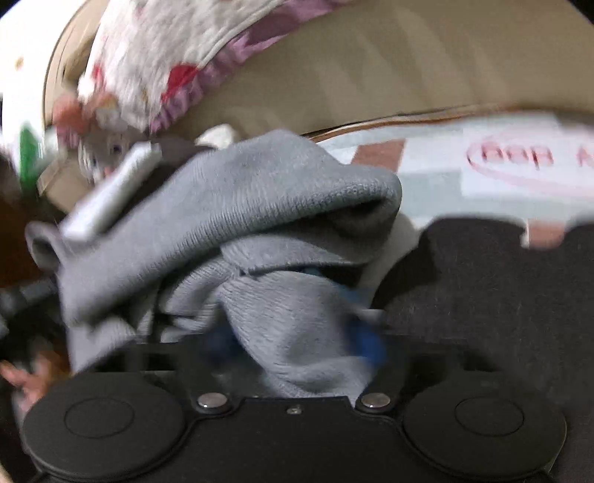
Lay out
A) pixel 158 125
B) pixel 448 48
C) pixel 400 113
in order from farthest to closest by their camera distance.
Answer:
1. pixel 158 125
2. pixel 400 113
3. pixel 448 48

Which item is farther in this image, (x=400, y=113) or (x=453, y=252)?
(x=400, y=113)

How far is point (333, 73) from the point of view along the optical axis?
1.089 ft

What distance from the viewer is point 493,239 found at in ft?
0.524

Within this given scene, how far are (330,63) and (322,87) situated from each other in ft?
0.159

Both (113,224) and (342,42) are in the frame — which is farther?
(113,224)

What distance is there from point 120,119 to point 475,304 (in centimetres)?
71.0

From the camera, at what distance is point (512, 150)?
19.2 cm

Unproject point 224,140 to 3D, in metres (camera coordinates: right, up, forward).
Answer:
(-0.139, 0.230, 0.504)

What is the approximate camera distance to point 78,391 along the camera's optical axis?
46mm

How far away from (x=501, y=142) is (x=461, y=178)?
2.98 inches

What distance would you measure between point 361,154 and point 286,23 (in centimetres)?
21.4

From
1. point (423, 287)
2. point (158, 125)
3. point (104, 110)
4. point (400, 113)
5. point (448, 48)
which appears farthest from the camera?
point (158, 125)

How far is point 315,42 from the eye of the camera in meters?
0.295

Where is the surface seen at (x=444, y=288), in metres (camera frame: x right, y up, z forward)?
(0.101, -0.022, 0.162)

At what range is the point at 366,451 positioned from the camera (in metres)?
0.040

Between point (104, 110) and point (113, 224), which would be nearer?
point (113, 224)

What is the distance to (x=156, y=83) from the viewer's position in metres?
0.466

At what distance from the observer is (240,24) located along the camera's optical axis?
0.282m

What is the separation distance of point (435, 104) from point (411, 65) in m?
0.063

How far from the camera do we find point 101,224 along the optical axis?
339mm

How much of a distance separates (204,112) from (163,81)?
0.406 feet

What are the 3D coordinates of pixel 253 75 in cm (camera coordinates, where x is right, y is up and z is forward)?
(-7.0, 30.7, 39.2)
